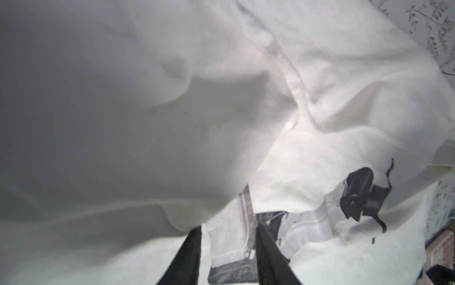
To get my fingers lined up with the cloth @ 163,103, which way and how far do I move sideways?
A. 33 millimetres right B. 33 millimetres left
B
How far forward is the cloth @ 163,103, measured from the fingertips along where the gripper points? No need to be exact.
25 millimetres
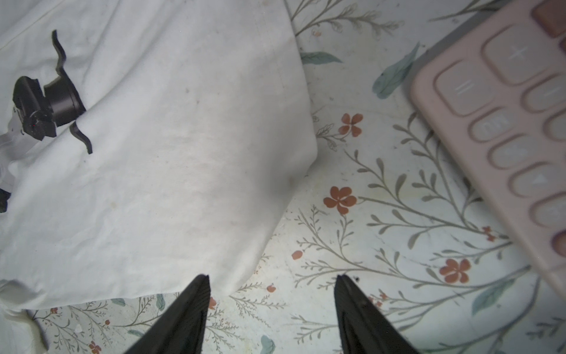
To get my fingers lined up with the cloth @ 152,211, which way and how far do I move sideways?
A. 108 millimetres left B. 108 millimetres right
A
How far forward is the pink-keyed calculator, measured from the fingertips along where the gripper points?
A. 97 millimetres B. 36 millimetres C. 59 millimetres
B
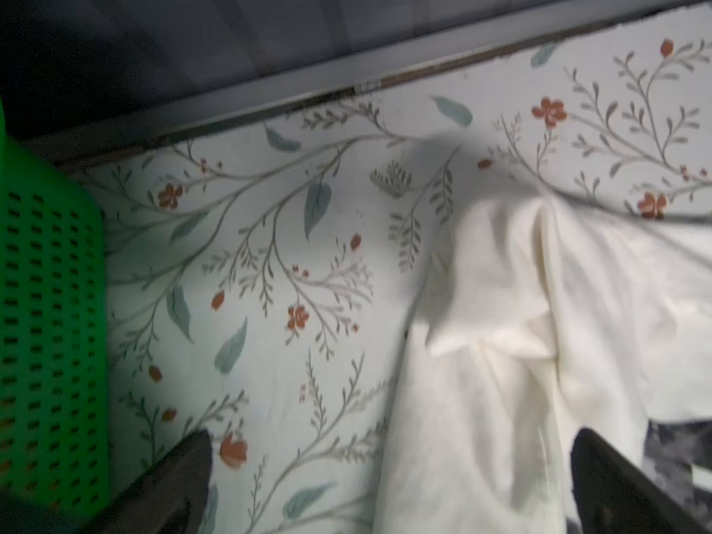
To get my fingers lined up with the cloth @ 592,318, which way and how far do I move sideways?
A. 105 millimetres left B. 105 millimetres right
B
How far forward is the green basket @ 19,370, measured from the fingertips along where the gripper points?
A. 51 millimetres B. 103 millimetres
A
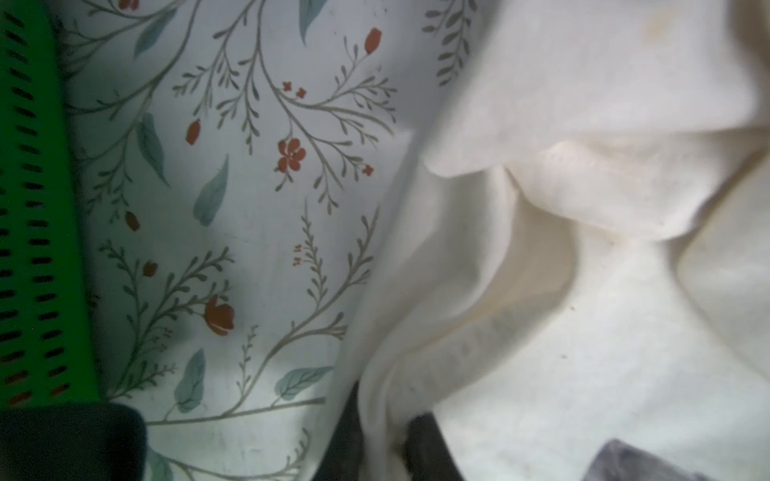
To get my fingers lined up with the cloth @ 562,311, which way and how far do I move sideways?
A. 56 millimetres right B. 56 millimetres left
A
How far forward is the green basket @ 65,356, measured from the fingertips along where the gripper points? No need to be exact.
23 millimetres
